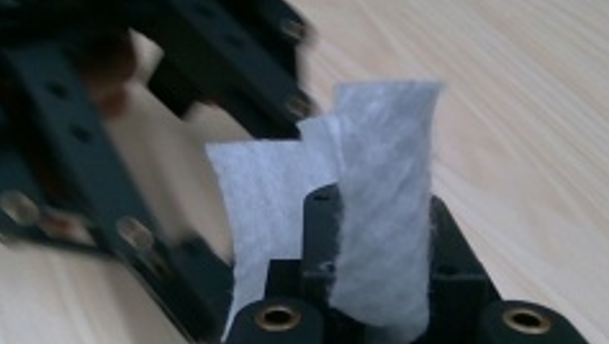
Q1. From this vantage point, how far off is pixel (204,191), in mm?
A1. Around 213 mm.

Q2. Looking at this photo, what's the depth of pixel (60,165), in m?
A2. Around 0.119 m.

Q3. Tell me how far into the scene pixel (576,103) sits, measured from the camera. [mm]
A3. The depth is 260 mm.

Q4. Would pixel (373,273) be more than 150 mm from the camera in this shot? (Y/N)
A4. N.

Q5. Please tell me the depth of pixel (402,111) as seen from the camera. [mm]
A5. Roughly 77 mm.

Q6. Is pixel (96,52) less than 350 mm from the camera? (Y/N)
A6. Y.

